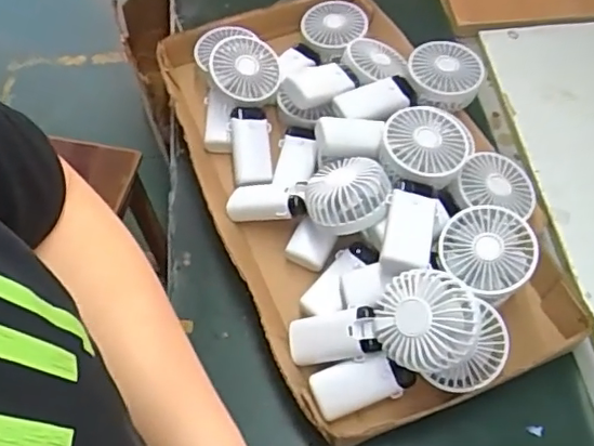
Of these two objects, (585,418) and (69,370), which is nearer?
(69,370)

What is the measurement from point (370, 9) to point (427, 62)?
0.480 ft

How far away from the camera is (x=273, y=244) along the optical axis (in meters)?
0.665

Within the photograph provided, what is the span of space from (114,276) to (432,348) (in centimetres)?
27.3

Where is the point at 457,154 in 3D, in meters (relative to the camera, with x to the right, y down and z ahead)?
(0.161, -0.069, 0.612)

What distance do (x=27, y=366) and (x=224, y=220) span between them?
18.86 inches

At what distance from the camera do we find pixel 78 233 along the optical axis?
36.6 centimetres

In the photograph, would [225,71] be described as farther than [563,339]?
Yes

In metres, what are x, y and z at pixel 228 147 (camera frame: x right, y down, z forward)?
(-0.081, -0.090, 0.725)

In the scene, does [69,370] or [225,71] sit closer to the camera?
[69,370]

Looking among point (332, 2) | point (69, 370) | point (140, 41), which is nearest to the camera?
point (69, 370)

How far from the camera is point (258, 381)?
0.607 metres

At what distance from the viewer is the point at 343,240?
635mm

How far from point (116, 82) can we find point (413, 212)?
4.577ft

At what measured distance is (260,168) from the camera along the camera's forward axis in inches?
27.63

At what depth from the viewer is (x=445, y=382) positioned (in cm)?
56.7

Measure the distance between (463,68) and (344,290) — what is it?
0.314m

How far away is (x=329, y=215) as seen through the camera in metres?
0.604

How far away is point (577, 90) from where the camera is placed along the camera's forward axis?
777 millimetres

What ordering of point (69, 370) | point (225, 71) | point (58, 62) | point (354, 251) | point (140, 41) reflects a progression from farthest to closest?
point (58, 62) > point (140, 41) > point (225, 71) > point (354, 251) > point (69, 370)

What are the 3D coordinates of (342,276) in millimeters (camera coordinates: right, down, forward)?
(45, 53, 606)

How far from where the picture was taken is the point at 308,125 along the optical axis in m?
0.719

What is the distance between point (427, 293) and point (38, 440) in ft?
1.240
